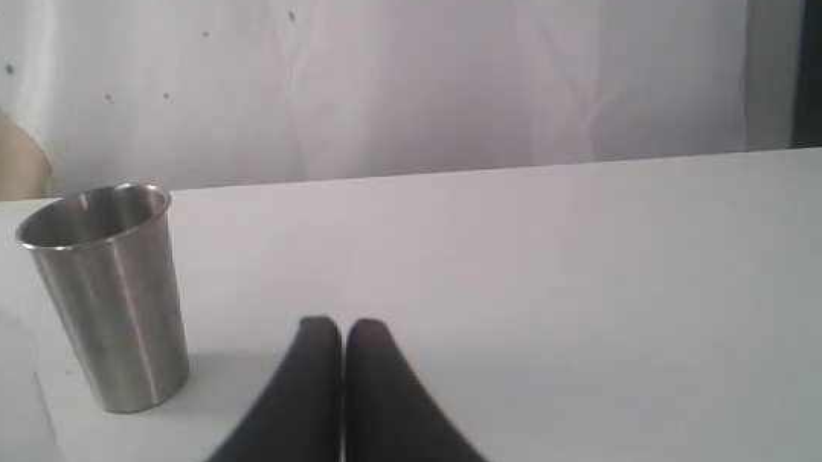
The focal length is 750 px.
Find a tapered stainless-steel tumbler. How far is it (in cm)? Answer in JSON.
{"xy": [109, 264], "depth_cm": 37.5}
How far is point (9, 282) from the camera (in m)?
0.657
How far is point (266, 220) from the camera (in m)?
0.701
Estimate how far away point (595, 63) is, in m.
0.736
